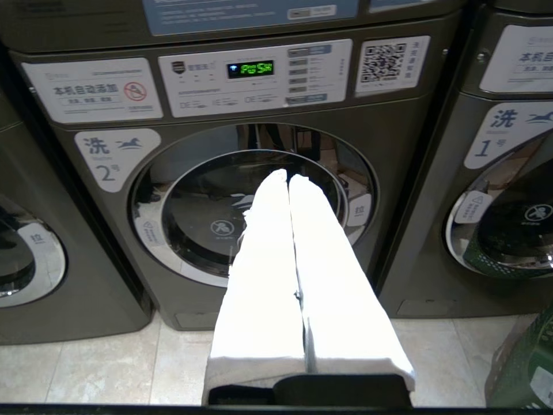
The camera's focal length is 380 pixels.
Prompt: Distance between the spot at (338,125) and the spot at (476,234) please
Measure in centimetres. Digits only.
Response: 47.6

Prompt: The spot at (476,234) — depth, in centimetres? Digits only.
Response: 90.4

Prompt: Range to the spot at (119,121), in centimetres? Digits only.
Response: 60.2

